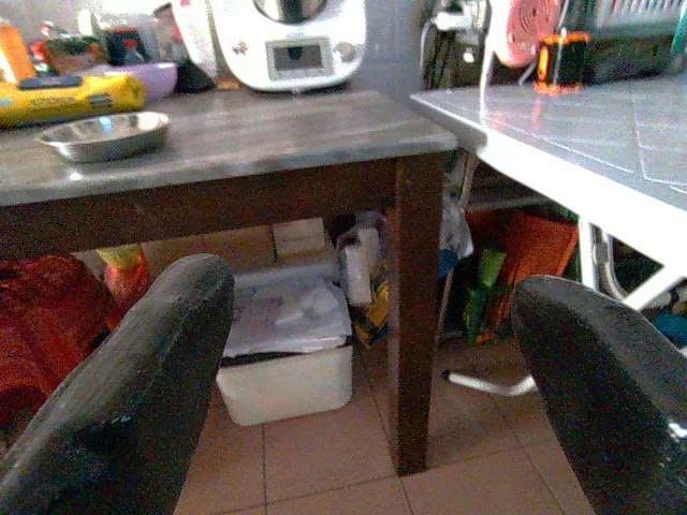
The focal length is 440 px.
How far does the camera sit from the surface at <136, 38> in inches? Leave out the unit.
36.3

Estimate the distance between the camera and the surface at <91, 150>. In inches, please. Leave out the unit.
18.7

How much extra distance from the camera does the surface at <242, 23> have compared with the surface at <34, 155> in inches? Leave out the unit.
9.6

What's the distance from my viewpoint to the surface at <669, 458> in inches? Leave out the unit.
2.2

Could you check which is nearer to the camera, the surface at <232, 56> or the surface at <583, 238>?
surface at <583, 238>

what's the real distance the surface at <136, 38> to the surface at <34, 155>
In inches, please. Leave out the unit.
20.0

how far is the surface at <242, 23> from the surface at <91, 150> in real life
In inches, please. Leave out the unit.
17.9

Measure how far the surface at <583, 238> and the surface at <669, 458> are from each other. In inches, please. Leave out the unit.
27.2

